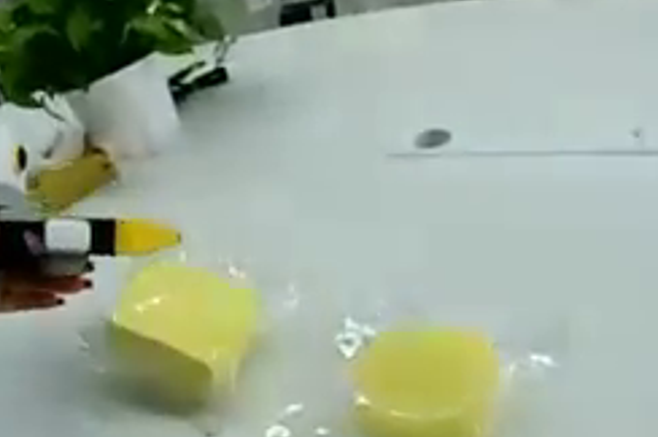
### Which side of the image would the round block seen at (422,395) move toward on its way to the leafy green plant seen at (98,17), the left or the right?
Left

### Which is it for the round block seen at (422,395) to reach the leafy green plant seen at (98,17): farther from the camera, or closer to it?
Farther

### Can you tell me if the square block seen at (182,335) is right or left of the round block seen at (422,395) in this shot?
Left

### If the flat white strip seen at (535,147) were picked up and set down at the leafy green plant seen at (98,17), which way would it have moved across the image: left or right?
Left

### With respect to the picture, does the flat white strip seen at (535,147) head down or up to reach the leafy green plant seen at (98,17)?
Up

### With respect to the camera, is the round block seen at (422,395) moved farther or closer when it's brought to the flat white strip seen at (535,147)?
Farther

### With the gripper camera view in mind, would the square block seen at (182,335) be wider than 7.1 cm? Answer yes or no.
Yes

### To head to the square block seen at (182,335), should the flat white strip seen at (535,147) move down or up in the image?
Down

